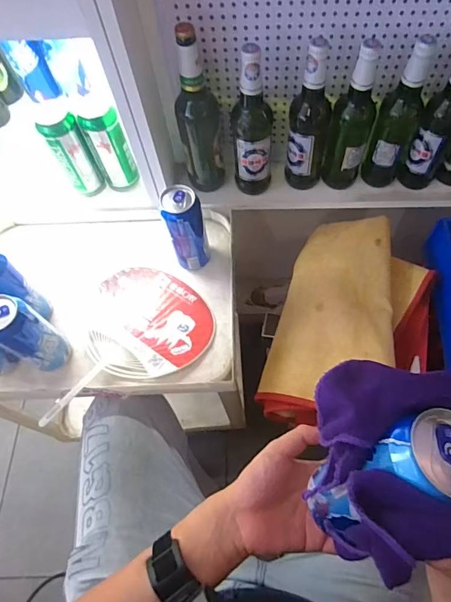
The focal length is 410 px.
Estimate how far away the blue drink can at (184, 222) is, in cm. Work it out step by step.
Endpoints: (175, 184), (193, 271)
Actual size ≈ 14.9 cm
Size in the image = √((193 − 175)² + (271 − 184)²) = 89 px
Distance = focal length × actual size ÷ size in the image = 410 × 14.9 ÷ 89 = 68.6 cm
